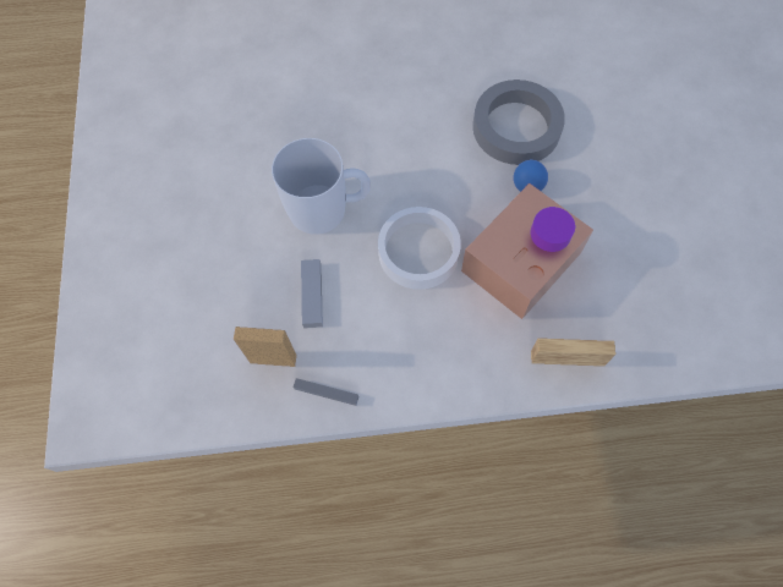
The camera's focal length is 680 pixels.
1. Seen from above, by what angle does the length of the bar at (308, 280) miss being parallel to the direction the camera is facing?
approx. 2 degrees
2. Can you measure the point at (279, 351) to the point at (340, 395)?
approx. 3 inches
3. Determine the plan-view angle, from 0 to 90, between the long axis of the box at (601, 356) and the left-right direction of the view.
approx. 3 degrees
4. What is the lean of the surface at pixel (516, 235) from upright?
approx. 90 degrees
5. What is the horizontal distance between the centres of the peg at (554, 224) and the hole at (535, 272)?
approx. 2 inches
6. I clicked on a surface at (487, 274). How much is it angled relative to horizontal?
approx. 89 degrees
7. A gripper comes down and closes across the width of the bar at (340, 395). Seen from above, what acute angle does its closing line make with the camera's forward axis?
approx. 15 degrees
